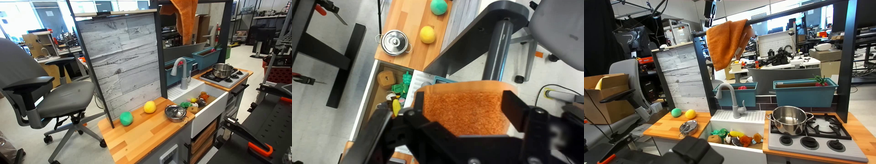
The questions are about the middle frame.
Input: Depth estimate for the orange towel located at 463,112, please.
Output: 0.183m
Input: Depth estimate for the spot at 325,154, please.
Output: 1.066m
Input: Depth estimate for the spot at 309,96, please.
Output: 1.091m
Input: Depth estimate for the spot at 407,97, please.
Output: 0.642m
